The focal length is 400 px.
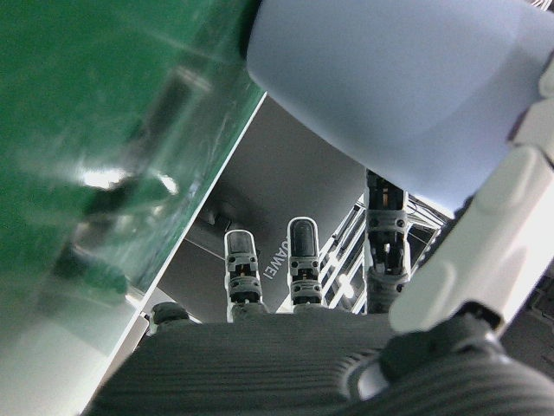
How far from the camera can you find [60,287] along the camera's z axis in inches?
4.72

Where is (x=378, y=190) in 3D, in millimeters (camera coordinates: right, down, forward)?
(45, -9, 178)

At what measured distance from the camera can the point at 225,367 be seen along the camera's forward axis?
7.8cm

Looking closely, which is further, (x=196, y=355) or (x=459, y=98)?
(x=459, y=98)

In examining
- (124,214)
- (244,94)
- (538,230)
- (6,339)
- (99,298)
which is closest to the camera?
(538,230)

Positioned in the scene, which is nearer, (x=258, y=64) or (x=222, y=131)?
(x=258, y=64)

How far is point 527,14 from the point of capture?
4.25 inches

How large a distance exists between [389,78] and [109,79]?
7.6 cm

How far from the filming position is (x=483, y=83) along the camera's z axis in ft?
0.358

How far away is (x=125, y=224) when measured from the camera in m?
0.141

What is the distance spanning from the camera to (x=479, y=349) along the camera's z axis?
0.213 ft

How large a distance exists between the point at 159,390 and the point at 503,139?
10.8 cm

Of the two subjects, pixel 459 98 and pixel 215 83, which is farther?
pixel 215 83

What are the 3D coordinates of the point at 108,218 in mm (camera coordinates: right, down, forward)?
(-52, 2, 124)

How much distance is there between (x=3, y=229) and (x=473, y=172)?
12.2cm

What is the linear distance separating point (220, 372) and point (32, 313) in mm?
68

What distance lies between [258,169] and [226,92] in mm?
436

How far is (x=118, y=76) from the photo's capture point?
8.6 centimetres

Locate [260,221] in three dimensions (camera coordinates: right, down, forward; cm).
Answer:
(-2.8, 1.6, 62.8)

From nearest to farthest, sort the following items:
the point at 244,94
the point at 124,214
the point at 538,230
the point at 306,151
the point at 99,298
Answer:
the point at 538,230 < the point at 124,214 < the point at 99,298 < the point at 244,94 < the point at 306,151

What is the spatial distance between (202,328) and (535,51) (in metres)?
0.110

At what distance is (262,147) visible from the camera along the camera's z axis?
0.583 metres

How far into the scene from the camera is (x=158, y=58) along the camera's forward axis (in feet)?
0.319
